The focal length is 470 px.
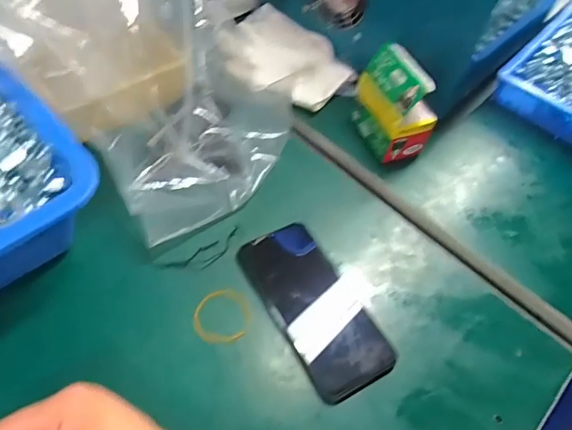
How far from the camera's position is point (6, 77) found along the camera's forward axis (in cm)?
40.0

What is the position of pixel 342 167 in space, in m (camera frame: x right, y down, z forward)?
(0.061, -0.051, 0.509)

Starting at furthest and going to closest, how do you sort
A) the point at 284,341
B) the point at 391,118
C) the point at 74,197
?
the point at 391,118, the point at 284,341, the point at 74,197

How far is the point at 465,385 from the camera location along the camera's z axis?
0.384 metres

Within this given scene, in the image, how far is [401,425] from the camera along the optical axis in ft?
1.177

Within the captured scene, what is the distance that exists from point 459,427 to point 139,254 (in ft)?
0.972

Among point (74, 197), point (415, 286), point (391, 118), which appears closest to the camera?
point (74, 197)

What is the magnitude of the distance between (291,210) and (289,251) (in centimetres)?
4.8

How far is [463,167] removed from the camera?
53.9 cm

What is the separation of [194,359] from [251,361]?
0.047 metres

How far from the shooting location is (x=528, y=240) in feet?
1.612

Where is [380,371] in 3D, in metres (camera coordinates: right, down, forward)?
(0.075, 0.125, 0.376)

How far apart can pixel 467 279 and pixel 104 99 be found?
0.379m

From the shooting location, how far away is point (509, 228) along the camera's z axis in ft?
1.622

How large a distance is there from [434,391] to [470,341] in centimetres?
5.9

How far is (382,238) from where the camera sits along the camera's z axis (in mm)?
470

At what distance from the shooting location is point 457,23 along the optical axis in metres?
0.475

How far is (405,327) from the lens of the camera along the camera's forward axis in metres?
0.407

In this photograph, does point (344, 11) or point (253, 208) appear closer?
point (253, 208)

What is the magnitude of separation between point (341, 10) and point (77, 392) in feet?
1.581

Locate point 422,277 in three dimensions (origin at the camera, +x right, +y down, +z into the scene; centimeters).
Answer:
(13.0, 5.9, 44.9)

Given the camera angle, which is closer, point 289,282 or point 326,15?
point 289,282

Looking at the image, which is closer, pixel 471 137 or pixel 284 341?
pixel 284 341
